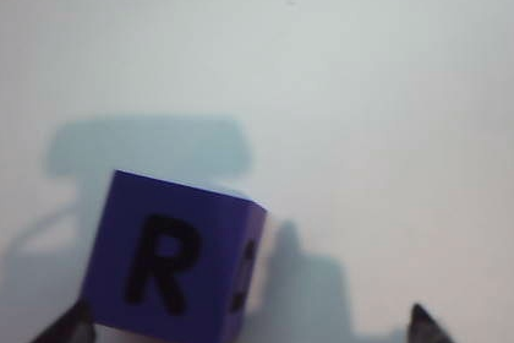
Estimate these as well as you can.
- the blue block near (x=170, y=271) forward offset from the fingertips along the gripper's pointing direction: 6.9 cm
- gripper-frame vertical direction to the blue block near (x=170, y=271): down
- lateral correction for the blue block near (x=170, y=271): left
